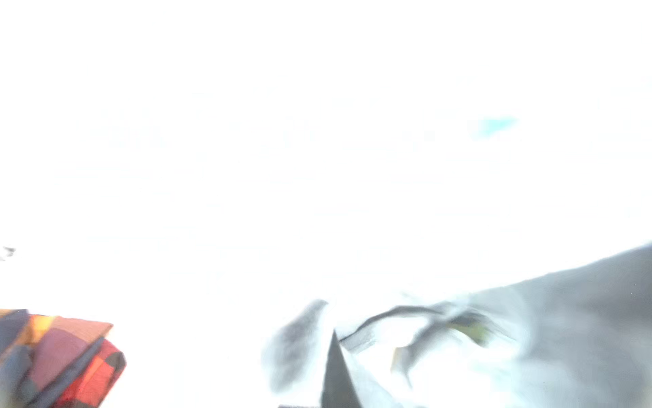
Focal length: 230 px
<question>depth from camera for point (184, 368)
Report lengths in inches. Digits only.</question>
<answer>12.2</answer>
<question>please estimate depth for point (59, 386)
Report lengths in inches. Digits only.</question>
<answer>10.2</answer>
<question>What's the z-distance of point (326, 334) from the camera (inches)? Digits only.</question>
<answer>3.2</answer>
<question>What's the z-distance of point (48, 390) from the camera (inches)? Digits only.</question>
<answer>9.9</answer>
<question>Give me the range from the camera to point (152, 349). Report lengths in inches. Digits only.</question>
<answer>12.9</answer>
